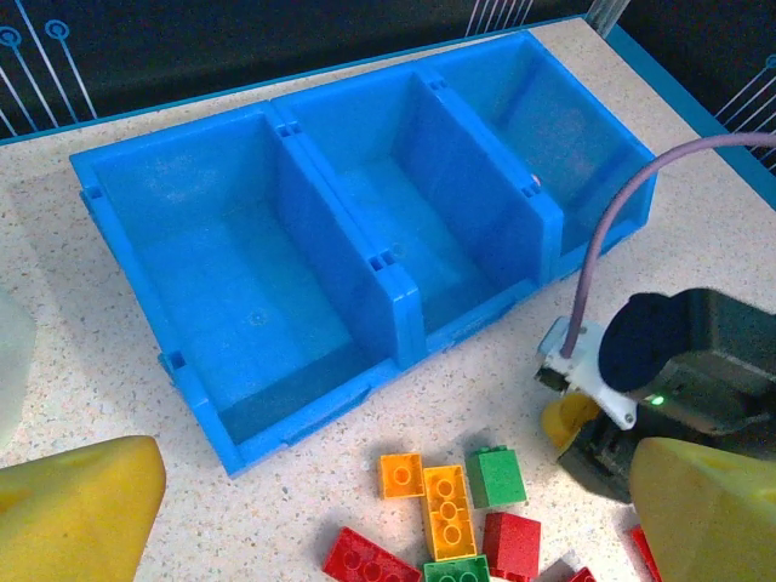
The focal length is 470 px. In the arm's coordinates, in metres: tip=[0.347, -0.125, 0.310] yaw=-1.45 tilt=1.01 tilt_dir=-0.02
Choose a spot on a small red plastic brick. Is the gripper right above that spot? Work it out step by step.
Small red plastic brick: at (513, 536)
Going straight down, the gripper lands at: (306, 532)
Error right in the image ≈ 0.148 m
Error up in the image ≈ -0.002 m
Image right, in the arm's axes = (cos(yaw), sin(yaw)) = (cos(-1.45), sin(-1.45)) = (0.121, -0.993)
Image up, in the arm's axes = (-sin(yaw), cos(yaw)) = (0.993, 0.121)
Move = error right × image right + error up × image up = 0.148 × (0.121, -0.993) + (-0.002) × (0.993, 0.121) = (0.016, -0.147) m
Goal = tip + move = (0.347, -0.125) + (0.016, -0.147) = (0.363, -0.272) m
Length of the move = √(0.016² + (-0.147)²) = 0.148 m
Lined up (within 0.02 m)? 0.148 ≥ 0.02, so no
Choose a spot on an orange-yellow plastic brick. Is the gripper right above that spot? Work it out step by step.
Orange-yellow plastic brick: at (445, 502)
Going straight down, the gripper lands at: (306, 532)
Error right in the image ≈ 0.100 m
Error up in the image ≈ 0.021 m
Image right, in the arm's axes = (cos(yaw), sin(yaw)) = (cos(-1.45), sin(-1.45)) = (0.121, -0.993)
Image up, in the arm's axes = (-sin(yaw), cos(yaw)) = (0.993, 0.121)
Move = error right × image right + error up × image up = 0.100 × (0.121, -0.993) + 0.021 × (0.993, 0.121) = (0.033, -0.097) m
Goal = tip + move = (0.347, -0.125) + (0.033, -0.097) = (0.380, -0.222) m
Length of the move = √(0.033² + (-0.097)²) = 0.102 m
Lined up (within 0.02 m)? 0.102 ≥ 0.02, so no
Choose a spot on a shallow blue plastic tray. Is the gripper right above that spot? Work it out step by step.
Shallow blue plastic tray: at (313, 239)
Going straight down, the gripper lands at: (306, 532)
Error right in the image ≈ -0.019 m
Error up in the image ≈ 0.220 m
Image right, in the arm's axes = (cos(yaw), sin(yaw)) = (cos(-1.45), sin(-1.45)) = (0.121, -0.993)
Image up, in the arm's axes = (-sin(yaw), cos(yaw)) = (0.993, 0.121)
Move = error right × image right + error up × image up = -0.019 × (0.121, -0.993) + 0.220 × (0.993, 0.121) = (0.216, 0.045) m
Goal = tip + move = (0.347, -0.125) + (0.216, 0.045) = (0.563, -0.080) m
Length of the move = √(0.216² + 0.045²) = 0.221 m
Lined up (within 0.02 m)? 0.221 ≥ 0.02, so no
